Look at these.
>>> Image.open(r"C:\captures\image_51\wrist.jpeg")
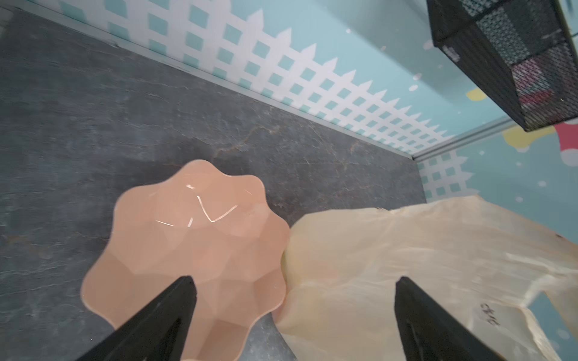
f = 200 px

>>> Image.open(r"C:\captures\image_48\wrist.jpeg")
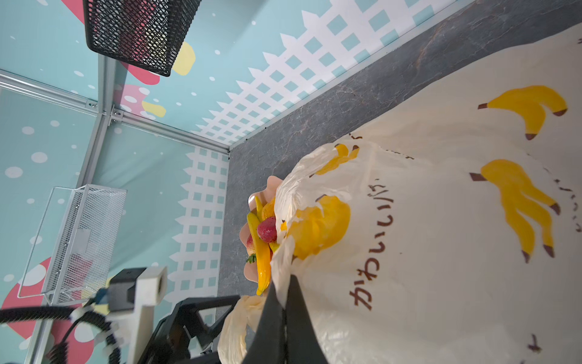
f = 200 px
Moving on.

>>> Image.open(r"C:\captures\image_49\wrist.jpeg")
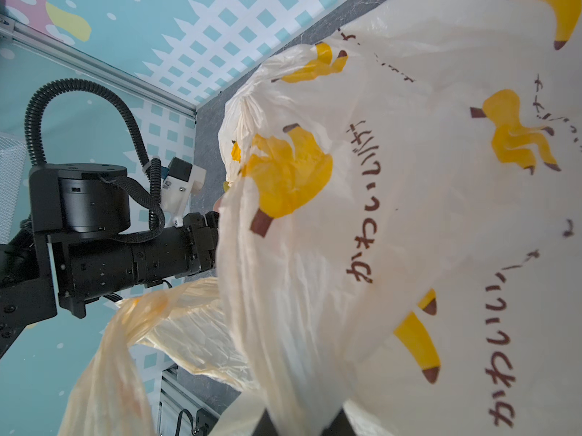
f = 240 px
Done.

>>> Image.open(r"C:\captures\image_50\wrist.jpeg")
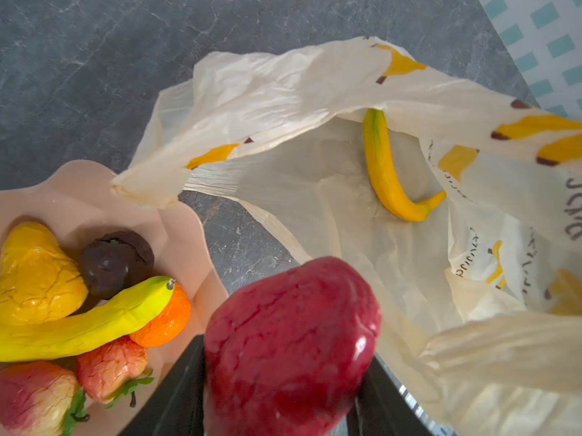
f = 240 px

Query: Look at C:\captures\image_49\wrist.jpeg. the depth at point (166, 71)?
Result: Roughly 65.7 centimetres from the viewpoint.
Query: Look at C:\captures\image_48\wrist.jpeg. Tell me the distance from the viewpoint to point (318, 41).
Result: Close to 42.9 centimetres.
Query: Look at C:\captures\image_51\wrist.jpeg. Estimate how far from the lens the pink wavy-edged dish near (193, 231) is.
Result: I'd estimate 32.7 centimetres.
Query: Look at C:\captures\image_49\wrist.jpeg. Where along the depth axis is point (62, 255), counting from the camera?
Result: Roughly 22.3 centimetres.
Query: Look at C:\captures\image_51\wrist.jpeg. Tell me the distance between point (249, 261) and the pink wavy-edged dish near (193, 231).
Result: Estimated: 10.6 centimetres.
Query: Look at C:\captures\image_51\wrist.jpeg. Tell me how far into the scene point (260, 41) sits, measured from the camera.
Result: Roughly 40.2 centimetres from the viewpoint.
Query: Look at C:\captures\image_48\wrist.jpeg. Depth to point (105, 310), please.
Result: It's about 20.6 centimetres away.
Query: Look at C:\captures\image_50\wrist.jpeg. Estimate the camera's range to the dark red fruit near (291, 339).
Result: It's 7.1 centimetres away.
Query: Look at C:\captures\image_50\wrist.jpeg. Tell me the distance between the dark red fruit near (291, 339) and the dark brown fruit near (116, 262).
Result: Just about 21.3 centimetres.
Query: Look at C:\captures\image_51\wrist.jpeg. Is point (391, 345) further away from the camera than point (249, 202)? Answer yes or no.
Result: no
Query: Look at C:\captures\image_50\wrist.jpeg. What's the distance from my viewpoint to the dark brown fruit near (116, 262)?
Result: Close to 21.2 centimetres.
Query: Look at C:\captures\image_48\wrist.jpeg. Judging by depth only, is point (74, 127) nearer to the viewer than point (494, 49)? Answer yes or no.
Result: no
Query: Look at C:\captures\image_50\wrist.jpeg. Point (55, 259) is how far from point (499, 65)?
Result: 71.8 centimetres or so.
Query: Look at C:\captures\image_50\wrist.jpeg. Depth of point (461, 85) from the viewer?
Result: Depth: 12.9 centimetres.
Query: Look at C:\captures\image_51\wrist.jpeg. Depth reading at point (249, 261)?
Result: The depth is 35.6 centimetres.
